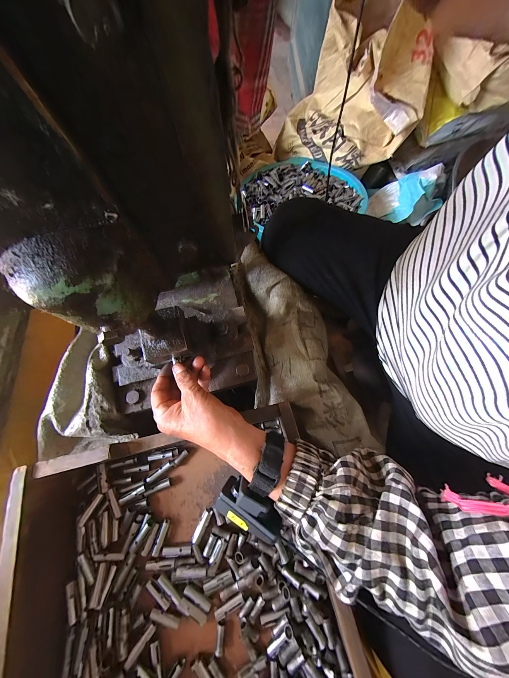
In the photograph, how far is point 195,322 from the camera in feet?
1.03

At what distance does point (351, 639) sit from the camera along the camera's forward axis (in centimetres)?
21.3

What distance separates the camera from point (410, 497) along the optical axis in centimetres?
19.5

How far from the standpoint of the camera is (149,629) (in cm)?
25.9

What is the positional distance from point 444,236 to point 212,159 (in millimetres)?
265

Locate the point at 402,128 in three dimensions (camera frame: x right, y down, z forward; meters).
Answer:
(0.391, -0.556, 0.582)

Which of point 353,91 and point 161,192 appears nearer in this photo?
point 161,192

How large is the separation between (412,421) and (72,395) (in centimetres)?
54.7

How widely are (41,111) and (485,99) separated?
96.7 cm

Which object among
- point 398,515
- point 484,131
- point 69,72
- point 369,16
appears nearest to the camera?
point 69,72

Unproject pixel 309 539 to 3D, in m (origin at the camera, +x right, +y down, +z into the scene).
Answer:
(0.051, 0.187, 0.205)

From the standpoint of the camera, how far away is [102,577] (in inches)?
10.55

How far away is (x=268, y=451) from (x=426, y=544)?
0.14m

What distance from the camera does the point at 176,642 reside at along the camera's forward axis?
0.26 meters

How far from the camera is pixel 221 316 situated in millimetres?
347

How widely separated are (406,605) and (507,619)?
0.07 m

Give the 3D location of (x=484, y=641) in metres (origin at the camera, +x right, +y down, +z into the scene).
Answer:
(0.144, 0.190, 0.138)

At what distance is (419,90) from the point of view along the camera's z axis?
545 mm

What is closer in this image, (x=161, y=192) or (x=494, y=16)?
(x=161, y=192)

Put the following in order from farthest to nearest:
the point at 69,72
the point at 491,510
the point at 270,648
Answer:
1. the point at 270,648
2. the point at 491,510
3. the point at 69,72

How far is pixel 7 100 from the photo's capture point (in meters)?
0.07

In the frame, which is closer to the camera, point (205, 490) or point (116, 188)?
point (116, 188)

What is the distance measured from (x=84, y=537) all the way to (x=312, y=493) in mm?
303
